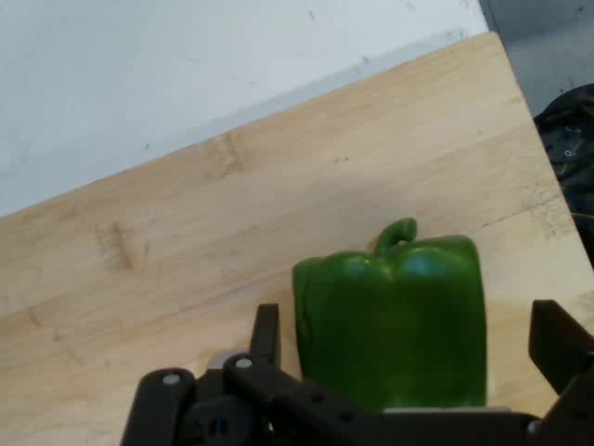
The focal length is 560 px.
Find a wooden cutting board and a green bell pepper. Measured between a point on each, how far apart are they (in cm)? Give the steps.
Wooden cutting board: pixel (141, 271), depth ≈ 24.7 cm
Green bell pepper: pixel (393, 321), depth ≈ 18.5 cm
Gap across the image ≈ 10.0 cm
Depth gap = 24.7 - 18.5 = 6.2 cm
Distance = √(gap across the image² + depth gap²) = √(10.0² + 6.2²) = 11.8 cm
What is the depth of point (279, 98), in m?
0.249
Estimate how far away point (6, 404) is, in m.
0.249
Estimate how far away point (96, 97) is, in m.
0.262
